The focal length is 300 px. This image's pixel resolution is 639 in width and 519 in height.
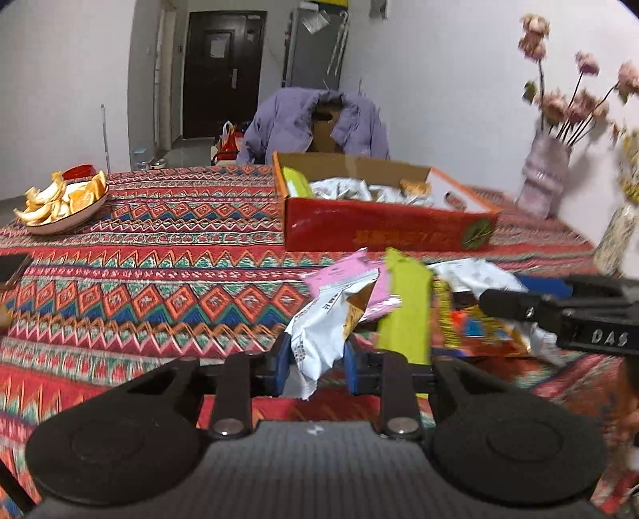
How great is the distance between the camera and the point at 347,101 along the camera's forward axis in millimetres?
1119

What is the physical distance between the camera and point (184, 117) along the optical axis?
3.882 meters

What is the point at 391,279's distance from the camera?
0.276 metres

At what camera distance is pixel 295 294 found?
0.297 m

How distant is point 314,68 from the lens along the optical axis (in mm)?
2491

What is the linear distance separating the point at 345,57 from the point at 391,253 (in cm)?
295.8

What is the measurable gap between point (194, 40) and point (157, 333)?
483.2 cm

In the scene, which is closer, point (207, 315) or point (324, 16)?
point (207, 315)

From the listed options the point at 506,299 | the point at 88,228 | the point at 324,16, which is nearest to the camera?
the point at 506,299

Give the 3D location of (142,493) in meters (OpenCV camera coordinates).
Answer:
(-0.030, 0.039, 0.034)

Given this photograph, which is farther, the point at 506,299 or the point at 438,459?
the point at 506,299

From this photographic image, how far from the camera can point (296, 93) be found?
1.116 metres

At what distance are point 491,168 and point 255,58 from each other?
4126 mm

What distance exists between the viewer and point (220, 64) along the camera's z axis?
3.556 metres

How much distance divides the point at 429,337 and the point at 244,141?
124.2 centimetres

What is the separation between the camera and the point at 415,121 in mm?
1480

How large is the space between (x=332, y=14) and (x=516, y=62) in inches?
91.45

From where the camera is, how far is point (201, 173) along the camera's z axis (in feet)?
1.821

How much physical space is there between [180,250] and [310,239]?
0.159m

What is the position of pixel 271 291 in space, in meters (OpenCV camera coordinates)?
(-0.046, 0.025, 0.296)

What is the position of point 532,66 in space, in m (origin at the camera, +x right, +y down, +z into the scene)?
(0.753, -0.696, 0.654)

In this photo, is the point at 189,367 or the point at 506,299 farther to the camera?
the point at 506,299

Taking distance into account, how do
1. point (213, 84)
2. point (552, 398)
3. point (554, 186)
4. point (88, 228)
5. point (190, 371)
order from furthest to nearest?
point (213, 84)
point (554, 186)
point (88, 228)
point (552, 398)
point (190, 371)
